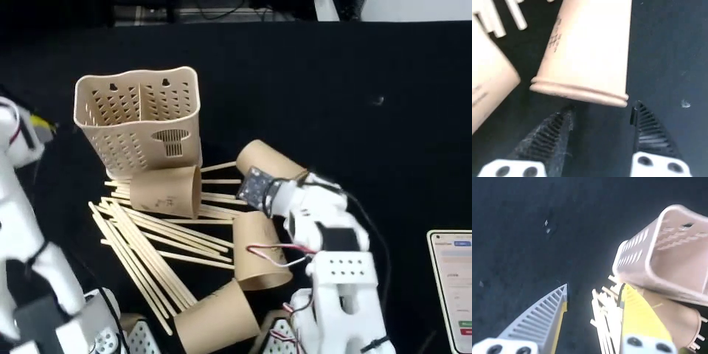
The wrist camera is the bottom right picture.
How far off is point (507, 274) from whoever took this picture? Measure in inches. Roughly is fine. 12 in
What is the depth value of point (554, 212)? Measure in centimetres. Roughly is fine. 31 cm
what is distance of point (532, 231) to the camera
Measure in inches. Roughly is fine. 12 in
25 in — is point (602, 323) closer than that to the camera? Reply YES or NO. YES
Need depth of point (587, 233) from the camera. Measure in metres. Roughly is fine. 0.31 m
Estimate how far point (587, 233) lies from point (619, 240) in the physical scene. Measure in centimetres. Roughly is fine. 6 cm
